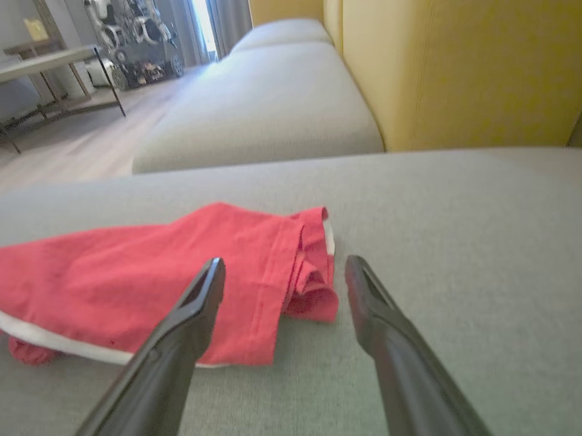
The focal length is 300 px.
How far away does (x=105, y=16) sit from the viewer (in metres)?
3.035

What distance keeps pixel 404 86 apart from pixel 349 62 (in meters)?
0.667

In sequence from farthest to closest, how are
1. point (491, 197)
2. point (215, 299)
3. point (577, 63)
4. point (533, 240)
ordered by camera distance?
point (577, 63) > point (491, 197) > point (533, 240) > point (215, 299)

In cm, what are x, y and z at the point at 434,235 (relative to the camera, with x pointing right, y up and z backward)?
(13.3, -1.6, -27.9)

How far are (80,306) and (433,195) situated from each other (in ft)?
1.129

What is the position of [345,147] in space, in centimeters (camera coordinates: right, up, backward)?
(11.0, 14.3, -62.7)

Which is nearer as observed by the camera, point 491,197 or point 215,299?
point 215,299

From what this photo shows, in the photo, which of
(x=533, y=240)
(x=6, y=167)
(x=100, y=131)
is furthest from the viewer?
(x=100, y=131)

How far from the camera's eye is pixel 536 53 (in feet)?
1.519

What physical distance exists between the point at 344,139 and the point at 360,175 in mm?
264

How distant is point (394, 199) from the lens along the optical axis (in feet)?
1.086

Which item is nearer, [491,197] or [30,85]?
[491,197]

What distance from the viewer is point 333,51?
1.261 meters

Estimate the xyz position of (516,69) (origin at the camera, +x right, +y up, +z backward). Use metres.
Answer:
(0.347, 0.229, -0.477)

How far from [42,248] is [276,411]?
0.736 ft

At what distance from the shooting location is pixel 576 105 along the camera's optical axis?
511 mm

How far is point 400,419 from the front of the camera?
62 mm

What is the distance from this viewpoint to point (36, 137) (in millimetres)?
2114

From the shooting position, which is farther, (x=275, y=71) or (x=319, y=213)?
(x=275, y=71)

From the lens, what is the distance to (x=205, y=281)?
3.68 inches

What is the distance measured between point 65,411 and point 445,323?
10.82 inches

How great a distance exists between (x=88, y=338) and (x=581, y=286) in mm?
362

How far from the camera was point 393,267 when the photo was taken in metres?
0.251
